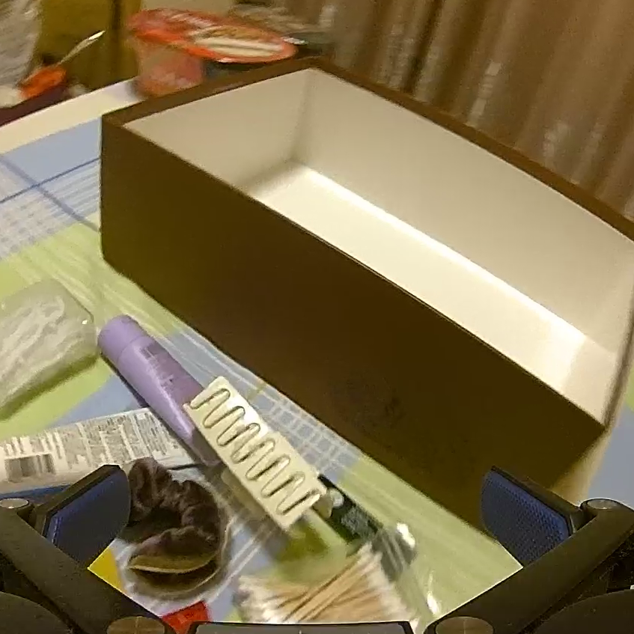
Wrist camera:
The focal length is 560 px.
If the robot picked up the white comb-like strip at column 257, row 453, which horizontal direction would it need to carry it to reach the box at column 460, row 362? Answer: Right
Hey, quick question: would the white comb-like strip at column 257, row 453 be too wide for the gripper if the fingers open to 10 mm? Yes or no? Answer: Yes
